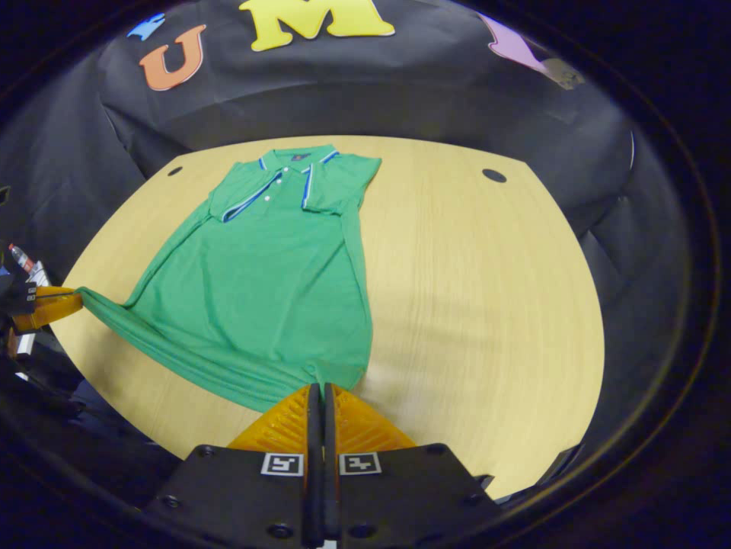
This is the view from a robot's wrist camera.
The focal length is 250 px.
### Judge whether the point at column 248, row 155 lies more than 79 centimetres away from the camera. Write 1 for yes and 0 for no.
0

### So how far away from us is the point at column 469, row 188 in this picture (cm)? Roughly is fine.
40 centimetres

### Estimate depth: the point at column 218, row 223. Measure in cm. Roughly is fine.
34 centimetres

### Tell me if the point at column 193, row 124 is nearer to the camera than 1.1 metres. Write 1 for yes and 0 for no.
1

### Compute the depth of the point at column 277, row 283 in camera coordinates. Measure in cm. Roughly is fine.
27 centimetres

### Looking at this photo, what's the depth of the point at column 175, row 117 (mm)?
439 millimetres

